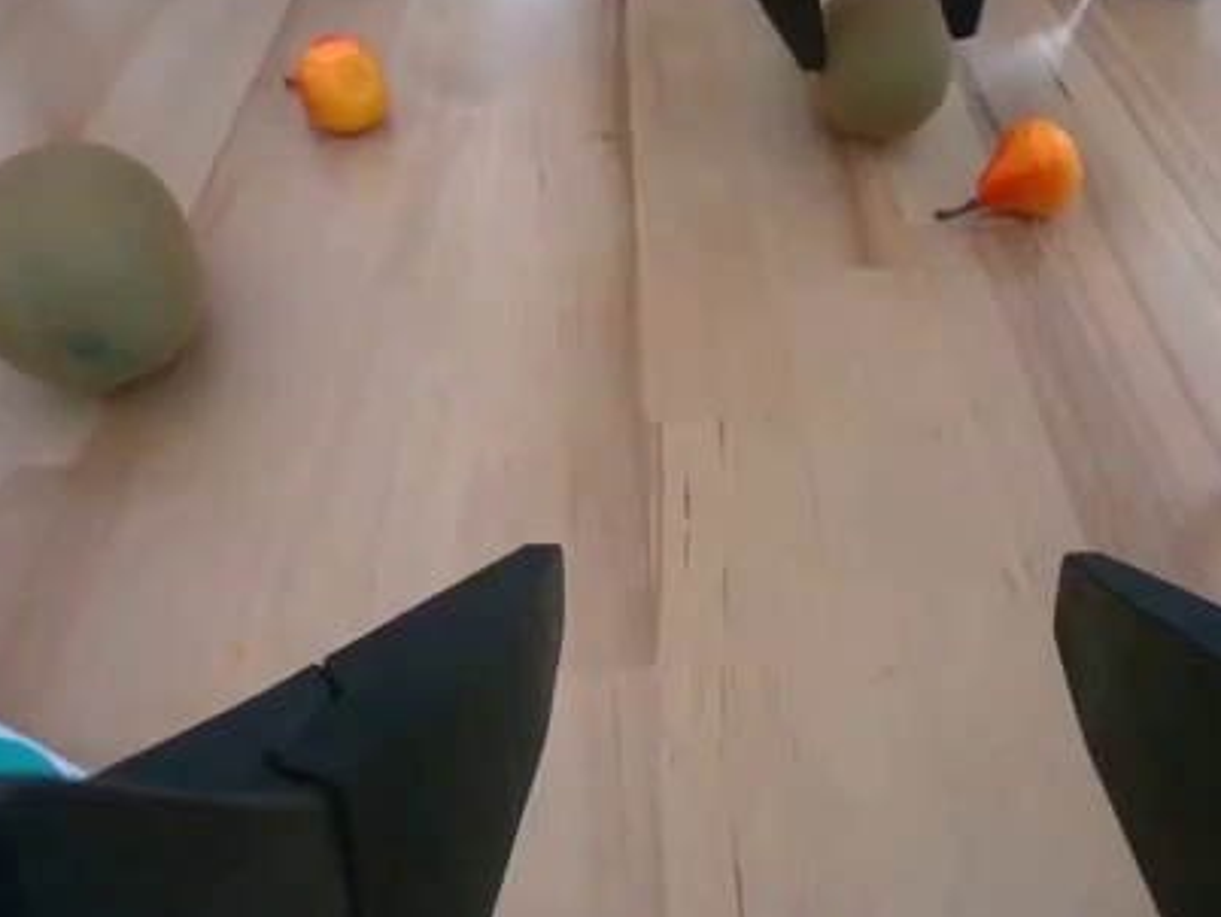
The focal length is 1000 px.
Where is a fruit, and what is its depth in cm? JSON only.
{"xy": [74, 262], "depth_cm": 22.7}
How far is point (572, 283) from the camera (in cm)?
30.3
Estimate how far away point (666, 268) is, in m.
0.312
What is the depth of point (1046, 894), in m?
0.193
